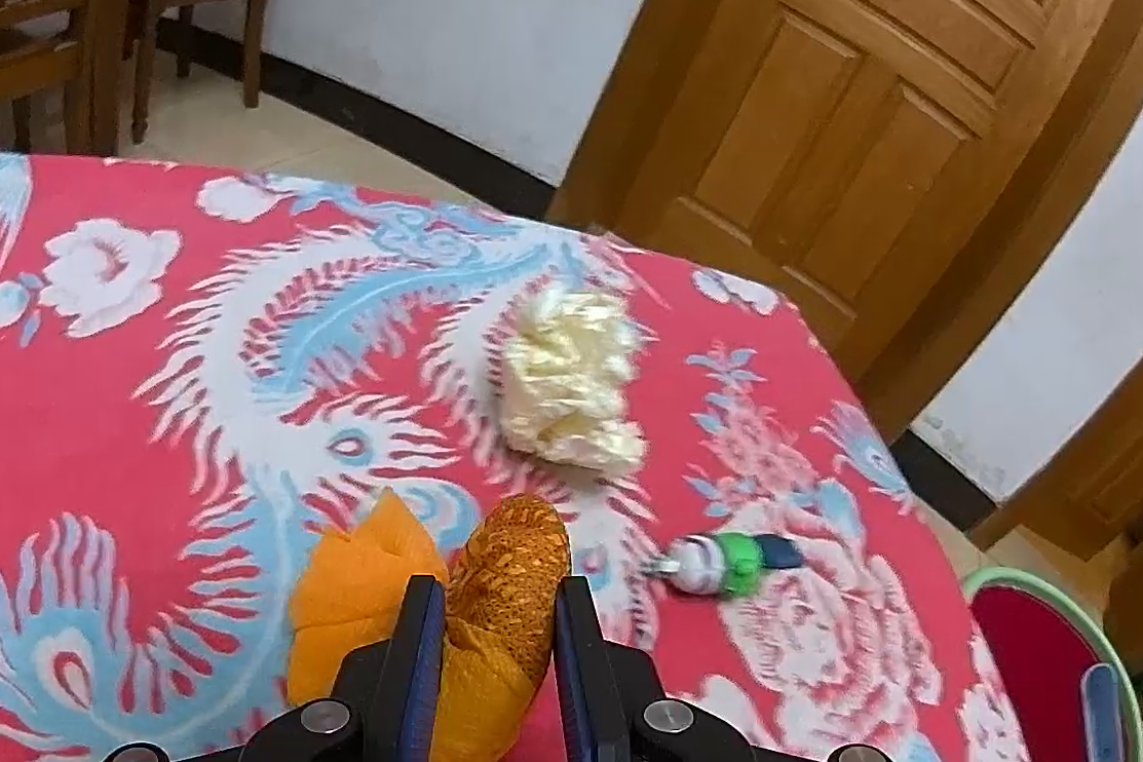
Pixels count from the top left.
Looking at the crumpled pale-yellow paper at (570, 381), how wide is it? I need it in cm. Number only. 4.0
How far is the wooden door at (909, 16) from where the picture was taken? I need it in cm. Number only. 94.2
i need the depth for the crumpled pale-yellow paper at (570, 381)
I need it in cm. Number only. 18.6
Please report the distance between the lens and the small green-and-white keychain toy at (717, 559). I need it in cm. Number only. 18.6
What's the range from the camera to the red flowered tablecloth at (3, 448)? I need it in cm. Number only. 14.5
